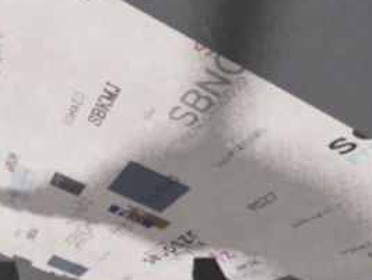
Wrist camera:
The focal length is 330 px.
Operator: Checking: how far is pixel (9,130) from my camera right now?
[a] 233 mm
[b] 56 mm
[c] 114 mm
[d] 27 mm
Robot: c
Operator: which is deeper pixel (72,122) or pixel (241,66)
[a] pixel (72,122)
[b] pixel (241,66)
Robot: a
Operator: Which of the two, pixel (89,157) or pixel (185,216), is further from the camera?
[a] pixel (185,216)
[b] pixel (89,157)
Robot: a
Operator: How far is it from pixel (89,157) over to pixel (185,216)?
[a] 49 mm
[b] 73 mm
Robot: a
